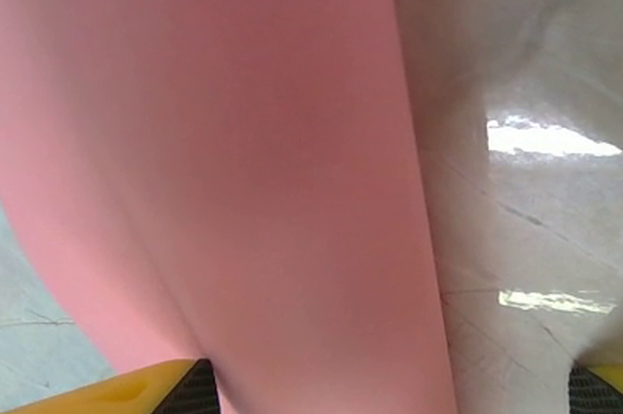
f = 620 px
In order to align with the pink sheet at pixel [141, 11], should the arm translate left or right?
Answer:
Left
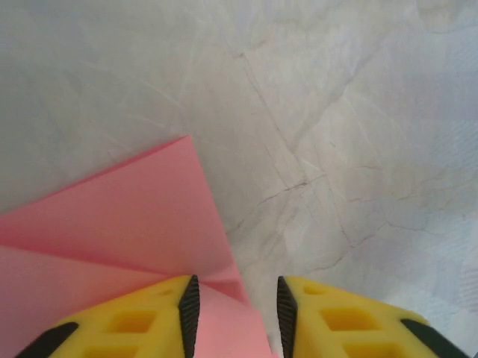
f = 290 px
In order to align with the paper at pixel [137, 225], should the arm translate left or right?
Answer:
Left
